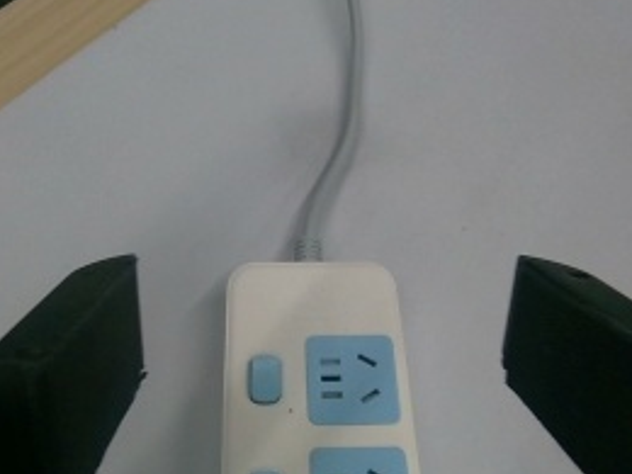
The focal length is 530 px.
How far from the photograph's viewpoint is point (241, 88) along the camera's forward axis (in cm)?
30.4

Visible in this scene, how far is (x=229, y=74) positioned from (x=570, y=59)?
0.21 m

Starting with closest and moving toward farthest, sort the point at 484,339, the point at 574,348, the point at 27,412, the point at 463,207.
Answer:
the point at 27,412
the point at 574,348
the point at 484,339
the point at 463,207

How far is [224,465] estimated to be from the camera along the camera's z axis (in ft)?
0.60

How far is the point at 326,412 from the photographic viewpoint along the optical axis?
19.4 centimetres

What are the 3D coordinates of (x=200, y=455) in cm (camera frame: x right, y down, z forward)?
(-4.7, 8.9, 20.9)

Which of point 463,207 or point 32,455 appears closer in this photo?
point 32,455

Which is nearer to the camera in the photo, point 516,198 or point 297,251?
point 297,251

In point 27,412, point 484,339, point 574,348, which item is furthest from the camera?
point 484,339

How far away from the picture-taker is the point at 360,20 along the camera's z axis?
1.070 ft

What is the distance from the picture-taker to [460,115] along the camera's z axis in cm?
30.7

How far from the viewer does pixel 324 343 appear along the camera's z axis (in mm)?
206

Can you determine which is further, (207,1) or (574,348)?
(207,1)

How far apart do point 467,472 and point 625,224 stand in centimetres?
15.4

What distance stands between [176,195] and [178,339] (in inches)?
3.01

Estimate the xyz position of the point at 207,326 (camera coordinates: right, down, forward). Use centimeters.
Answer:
(-4.9, 4.1, 23.5)

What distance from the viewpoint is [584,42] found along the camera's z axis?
0.34 meters

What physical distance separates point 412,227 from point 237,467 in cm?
14.5

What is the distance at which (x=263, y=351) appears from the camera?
203mm

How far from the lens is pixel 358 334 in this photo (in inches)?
8.24

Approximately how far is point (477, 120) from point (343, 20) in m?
0.11

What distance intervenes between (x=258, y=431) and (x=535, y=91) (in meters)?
0.25

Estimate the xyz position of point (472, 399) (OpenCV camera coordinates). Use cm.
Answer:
(6.7, 7.1, 23.1)
